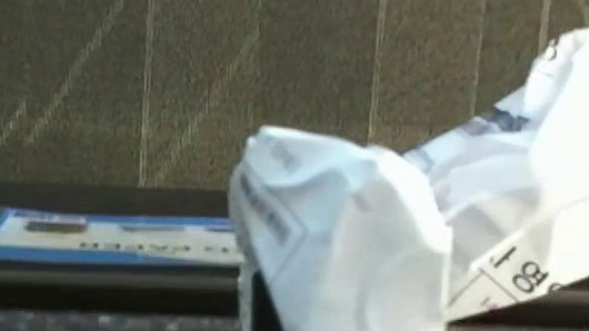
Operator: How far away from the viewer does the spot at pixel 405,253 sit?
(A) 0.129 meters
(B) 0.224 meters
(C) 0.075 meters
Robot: A
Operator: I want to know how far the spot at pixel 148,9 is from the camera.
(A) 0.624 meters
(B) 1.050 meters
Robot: B
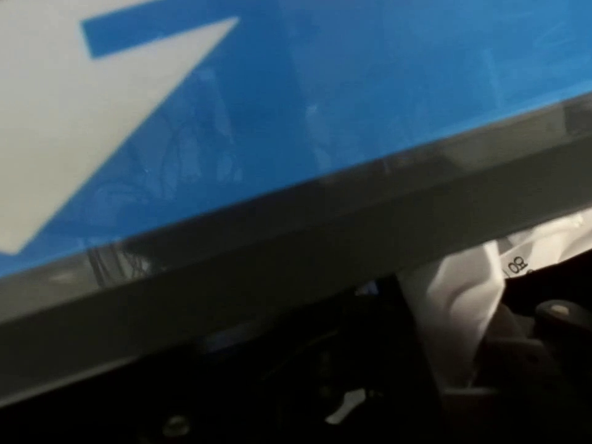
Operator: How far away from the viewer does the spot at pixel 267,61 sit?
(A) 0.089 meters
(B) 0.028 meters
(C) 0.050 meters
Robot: A
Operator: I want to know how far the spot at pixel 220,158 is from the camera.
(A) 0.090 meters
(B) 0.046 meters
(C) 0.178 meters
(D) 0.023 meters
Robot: A
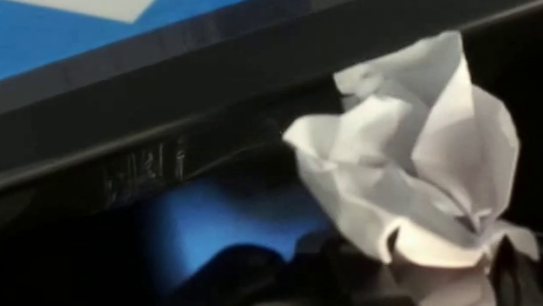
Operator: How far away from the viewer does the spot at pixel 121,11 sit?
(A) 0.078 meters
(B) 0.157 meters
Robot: B
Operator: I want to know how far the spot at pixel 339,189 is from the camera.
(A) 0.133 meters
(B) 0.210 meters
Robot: A
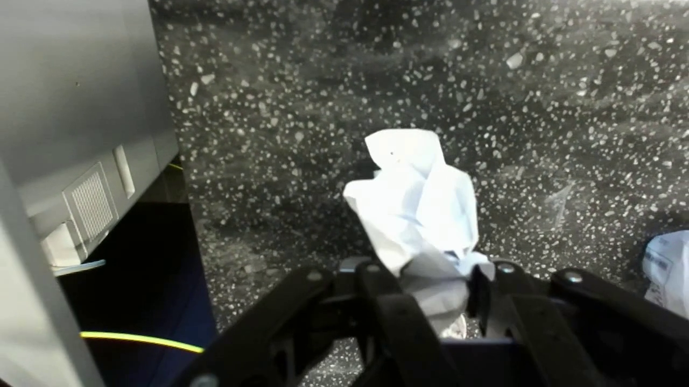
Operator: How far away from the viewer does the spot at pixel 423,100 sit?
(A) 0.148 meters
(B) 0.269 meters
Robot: A
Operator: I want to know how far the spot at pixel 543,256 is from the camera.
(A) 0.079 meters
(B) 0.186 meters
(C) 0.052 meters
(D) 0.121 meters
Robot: B
